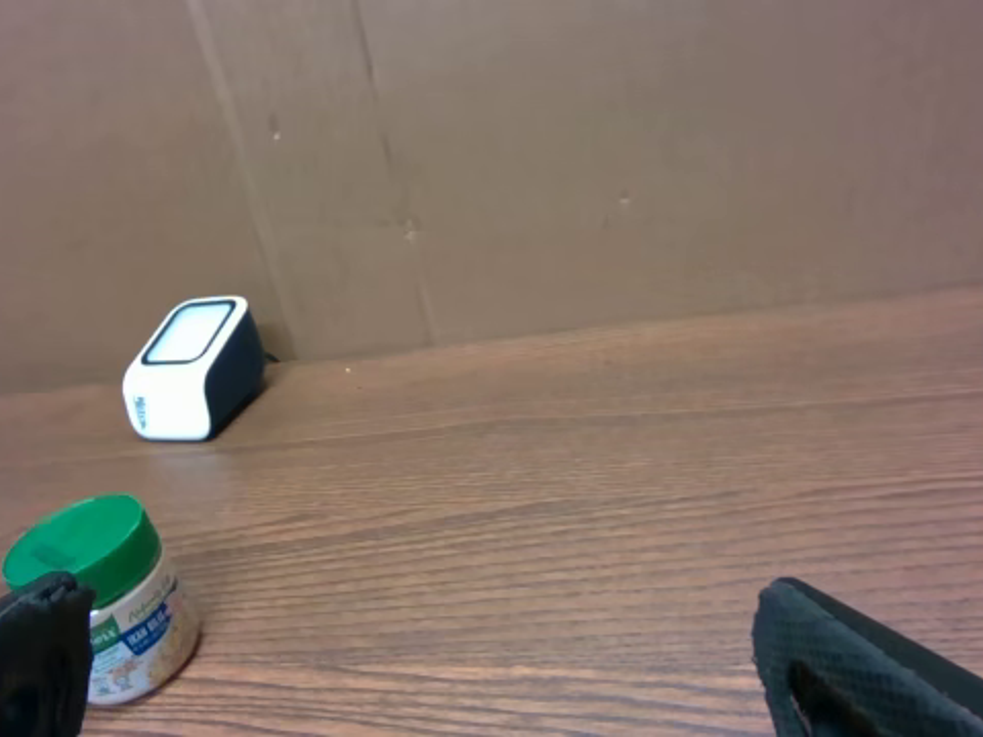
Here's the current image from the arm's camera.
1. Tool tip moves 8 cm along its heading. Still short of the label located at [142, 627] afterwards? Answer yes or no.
Yes
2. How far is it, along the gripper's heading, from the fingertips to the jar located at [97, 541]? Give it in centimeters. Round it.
18 cm
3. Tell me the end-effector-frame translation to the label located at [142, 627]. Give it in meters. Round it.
Left: 0.14 m, then down: 0.18 m, then forward: 0.16 m
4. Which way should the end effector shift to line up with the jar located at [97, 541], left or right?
Left
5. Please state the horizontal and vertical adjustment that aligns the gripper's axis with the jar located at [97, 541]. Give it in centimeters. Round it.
Left: 16 cm, then down: 13 cm
